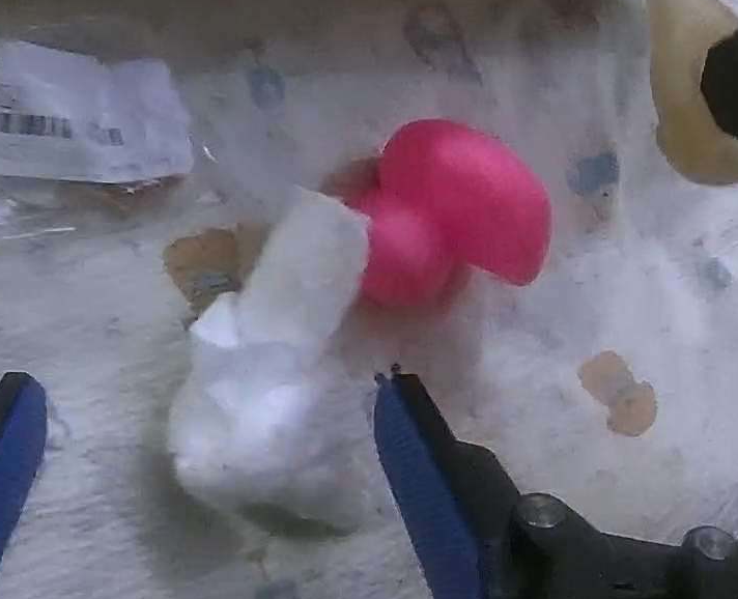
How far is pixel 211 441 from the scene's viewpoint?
12.0 cm

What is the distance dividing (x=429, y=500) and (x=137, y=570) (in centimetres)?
7.4

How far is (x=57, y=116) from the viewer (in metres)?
0.119

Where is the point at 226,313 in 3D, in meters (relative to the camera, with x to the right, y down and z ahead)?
(-0.029, 0.003, 0.130)

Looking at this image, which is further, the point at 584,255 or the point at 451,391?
the point at 584,255

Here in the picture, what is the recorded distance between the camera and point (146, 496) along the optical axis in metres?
0.133

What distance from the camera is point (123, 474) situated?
0.433ft

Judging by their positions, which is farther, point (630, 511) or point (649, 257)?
point (649, 257)

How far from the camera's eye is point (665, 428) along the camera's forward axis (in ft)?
0.583

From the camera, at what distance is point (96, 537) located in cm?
12.7

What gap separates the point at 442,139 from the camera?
0.454ft

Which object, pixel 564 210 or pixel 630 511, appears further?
pixel 564 210

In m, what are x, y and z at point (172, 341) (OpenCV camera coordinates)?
(-0.044, 0.010, 0.141)

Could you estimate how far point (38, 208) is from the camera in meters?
0.128

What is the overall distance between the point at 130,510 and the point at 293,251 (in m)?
0.068

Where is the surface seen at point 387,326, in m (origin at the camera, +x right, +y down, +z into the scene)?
(0.005, 0.007, 0.163)

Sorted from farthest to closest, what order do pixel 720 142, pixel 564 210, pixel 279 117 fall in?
pixel 564 210 > pixel 279 117 > pixel 720 142

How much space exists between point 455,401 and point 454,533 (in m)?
0.082

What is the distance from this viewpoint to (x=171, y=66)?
0.146 metres

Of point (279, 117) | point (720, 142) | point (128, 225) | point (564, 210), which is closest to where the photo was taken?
point (720, 142)

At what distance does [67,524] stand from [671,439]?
16.5 centimetres

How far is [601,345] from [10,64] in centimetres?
17.5

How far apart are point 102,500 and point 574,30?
0.208 meters
